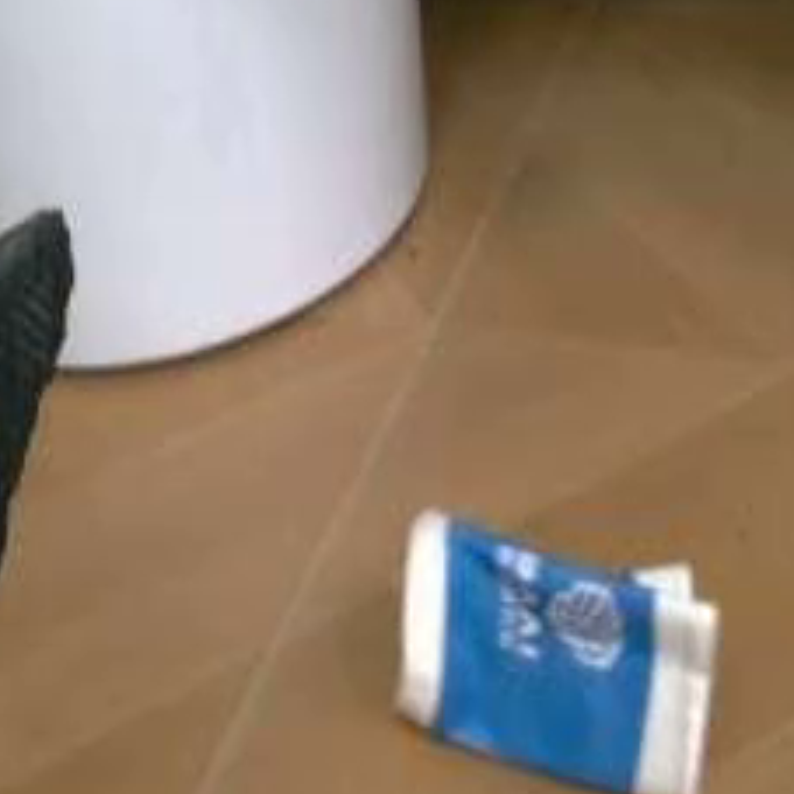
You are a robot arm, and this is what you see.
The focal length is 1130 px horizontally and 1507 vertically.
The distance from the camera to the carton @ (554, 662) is 41.7 cm.
